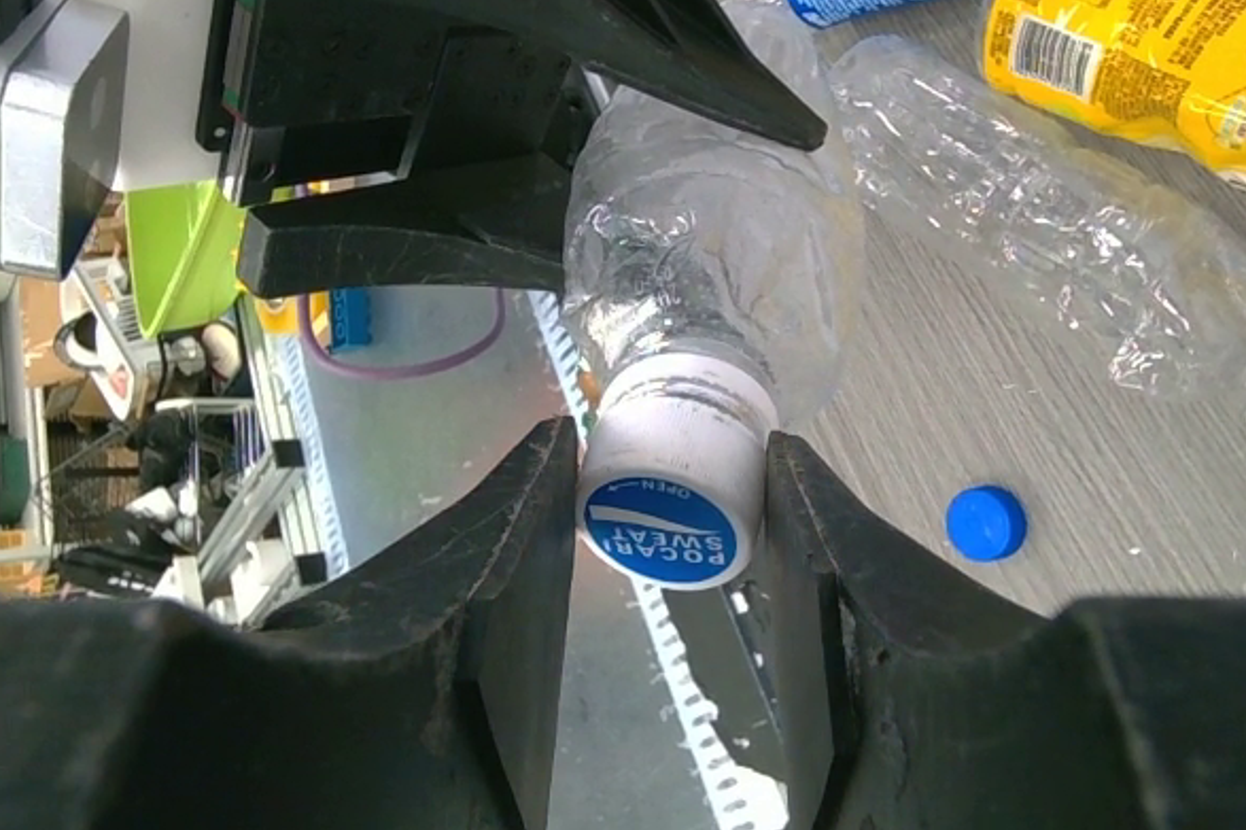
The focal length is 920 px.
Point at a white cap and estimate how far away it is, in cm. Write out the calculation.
Pixel: (676, 455)
Endpoints: (654, 583), (695, 355)
Apparent size = sqrt((695 - 654)^2 + (583 - 355)^2) = 232 px
Actual size: about 3.8 cm
Depth = focal length * actual size / apparent size = 920 * 3.8 / 232 = 15.1 cm
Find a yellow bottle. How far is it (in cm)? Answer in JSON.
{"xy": [1145, 39], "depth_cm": 27.2}
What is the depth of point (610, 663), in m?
0.540
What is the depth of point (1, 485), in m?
3.396
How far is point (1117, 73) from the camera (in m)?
0.281
